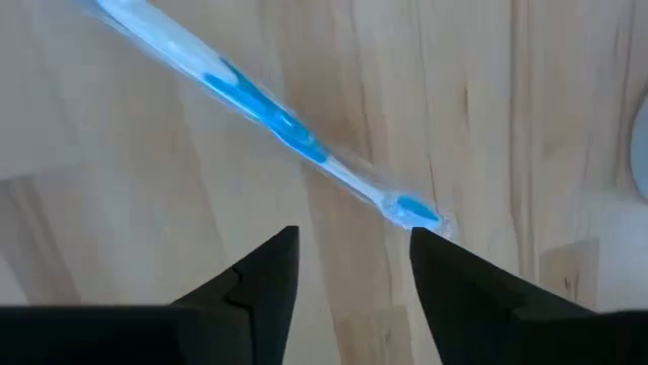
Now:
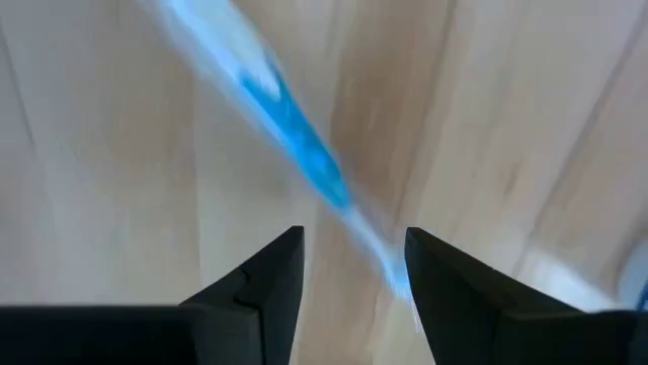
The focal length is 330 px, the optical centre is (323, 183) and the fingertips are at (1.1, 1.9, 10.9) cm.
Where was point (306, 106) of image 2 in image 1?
[259, 80]
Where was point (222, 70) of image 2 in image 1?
[192, 78]
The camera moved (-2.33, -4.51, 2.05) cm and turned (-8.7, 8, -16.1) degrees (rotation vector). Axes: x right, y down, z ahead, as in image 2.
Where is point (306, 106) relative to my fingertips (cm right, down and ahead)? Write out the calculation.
Match in image 1: (259, 80)
Lens distortion: small
Corrected for the turn = (259, 80) rotated by (8.7, -8, 16.1) degrees = (246, -5)
Shift in y = -5 - 106 = -111 px
Pixels from centre = -5 - 183 = -188 px
Depth = (focal length · move down - pixels from centre · move ahead) / shift = (330 · (-4.51) - (-188) · 2.05) / (-111) = (-1488.3 - (-385.4)) / (-111) = -1102.9 / (-111) = 9.9 cm
Right of the camera = (x - centre x) · depth / focal length = (306 - 323) · 9.9 / 330 = -0.5 cm
Down from the camera = (y - centre y) · depth / focal length = (106 - 183) · 9.9 / 330 = -2.3 cm
Offset = (right, down, depth) - fingertips = (-0.5, -2.3, 9.9) - (1.1, 1.9, 10.9) = (-1.6, -4.2, -1.0) cm
Between the fingers? no
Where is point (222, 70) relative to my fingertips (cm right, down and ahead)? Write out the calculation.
Match in image 1: (192, 78)
Lens distortion: small
Corrected for the turn = (192, 78) rotated by (8.7, -8, 16.1) degrees = (171, -34)
Shift in y = -34 - 70 = -104 px
Pixels from centre = -34 - 183 = -217 px
Depth = (focal length · move down - pixels from centre · move ahead) / shift = (330 · (-4.51) - (-217) · 2.05) / (-104) = (-1488.3 - (-444.85)) / (-104) = -1043.45 / (-104) = 10.0 cm
Right of the camera = (x - centre x) · depth / focal length = (222 - 323) · 10.0 / 330 = -3.1 cm
Down from the camera = (y - centre y) · depth / focal length = (70 - 183) · 10.0 / 330 = -3.4 cm
Offset = (right, down, depth) - fingertips = (-3.1, -3.4, 10.0) - (1.1, 1.9, 10.9) = (-4.2, -5.3, -0.9) cm
Between the fingers? no
